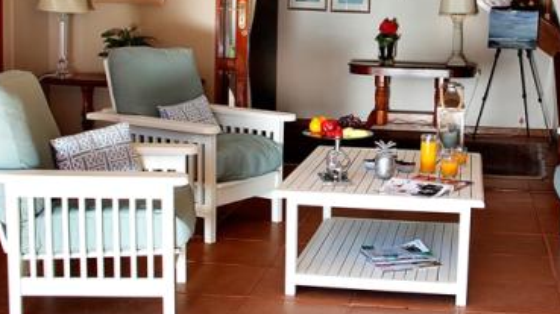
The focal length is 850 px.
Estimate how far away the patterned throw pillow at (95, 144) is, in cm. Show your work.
Endpoints: (54, 160), (133, 141)
Physical span ≈ 32.3 cm
Span in the image = √((133 − 54)² + (160 − 141)²) = 81 px
Depth = focal length × physical span ÷ span in the image = 850 × 32.3 ÷ 81 = 339.0 cm
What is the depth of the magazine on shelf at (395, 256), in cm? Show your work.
Endpoints: (360, 246), (440, 265)
Physical span ≈ 35.5 cm
Span in the image = √((440 − 360)² + (265 − 246)²) = 82 px
Depth = focal length × physical span ÷ span in the image = 850 × 35.5 ÷ 82 = 368.0 cm
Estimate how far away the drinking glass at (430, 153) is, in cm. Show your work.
Endpoints: (430, 133), (427, 174)
Physical span ≈ 18.5 cm
Span in the image = √((430 − 427)² + (174 − 133)²) = 41 px
Depth = focal length × physical span ÷ span in the image = 850 × 18.5 ÷ 41 = 383.5 cm
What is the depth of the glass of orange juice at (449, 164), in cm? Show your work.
Endpoints: (449, 149), (449, 179)
Physical span ≈ 13.4 cm
Span in the image = 179 − 149 = 30 px
Depth = focal length × physical span ÷ span in the image = 850 × 13.4 ÷ 30 = 379.7 cm
